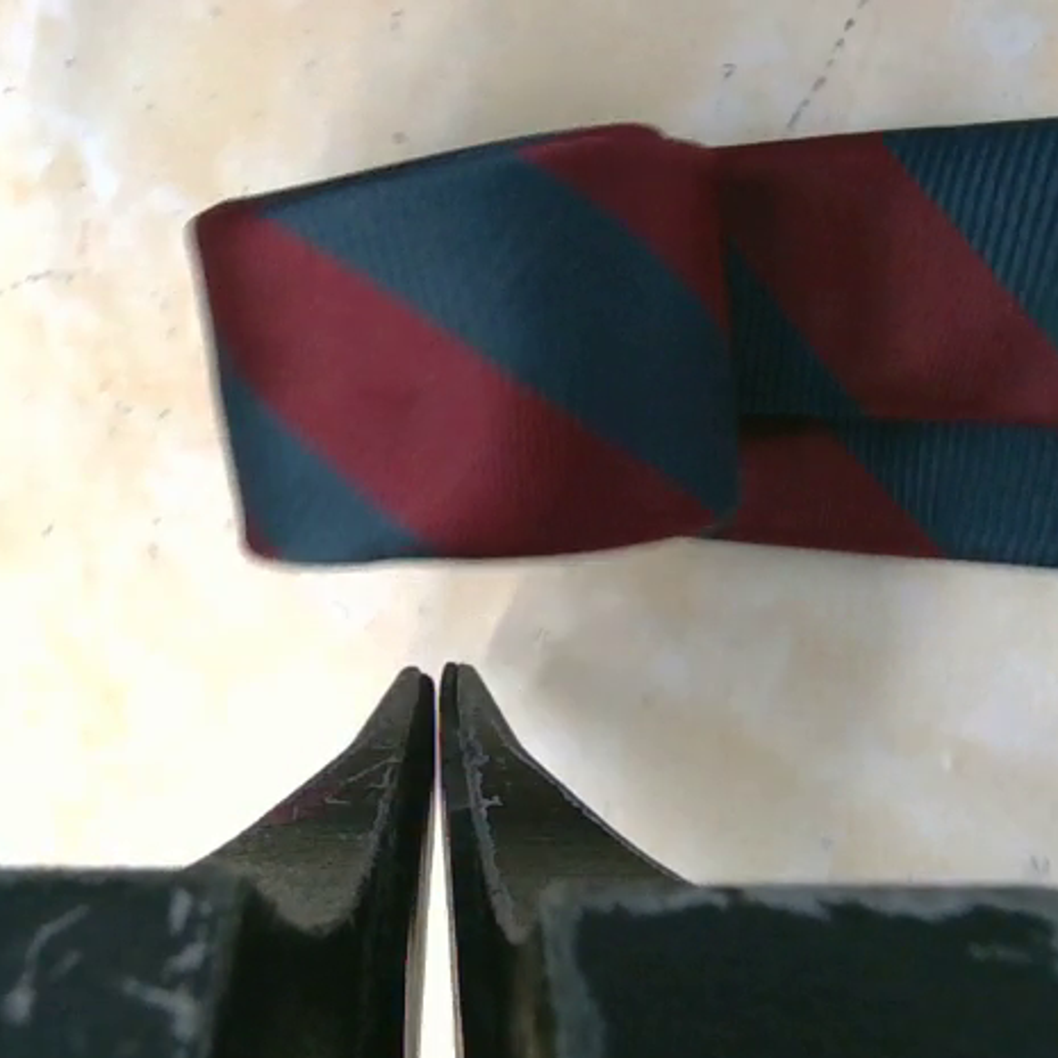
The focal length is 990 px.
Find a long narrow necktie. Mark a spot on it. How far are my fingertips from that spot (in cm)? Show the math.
Where the fingertips would meet: pixel (438, 688), depth: about 14.9 cm
Long narrow necktie: pixel (1022, 342), depth: about 11.2 cm
Ahead = object depth - fingertip depth = 11.2 - 14.9 = -3.7 cm
Right of the fingertips: about 6.8 cm
Down from the fingertips: about -4.5 cm
Distance = sqrt(ahead^2 + right^2 + down^2) = sqrt((-3.7)^2 + 6.8^2 + (-4.5)^2) = 9.0 cm
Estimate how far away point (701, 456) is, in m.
0.109
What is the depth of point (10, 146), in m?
0.199
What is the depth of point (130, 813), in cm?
21.8
